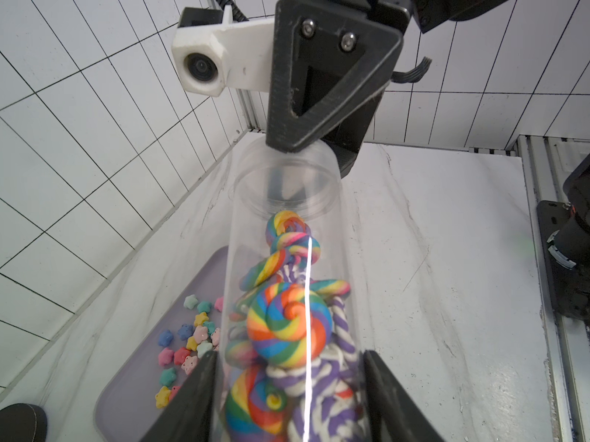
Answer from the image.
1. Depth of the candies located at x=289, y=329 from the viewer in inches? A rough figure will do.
3
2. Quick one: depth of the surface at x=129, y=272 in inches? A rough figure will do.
19
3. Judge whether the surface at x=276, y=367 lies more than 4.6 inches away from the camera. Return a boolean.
false
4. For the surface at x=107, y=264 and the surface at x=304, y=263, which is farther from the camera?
surface at x=107, y=264
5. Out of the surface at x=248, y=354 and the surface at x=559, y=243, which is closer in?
surface at x=248, y=354
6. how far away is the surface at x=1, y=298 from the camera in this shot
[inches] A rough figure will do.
15
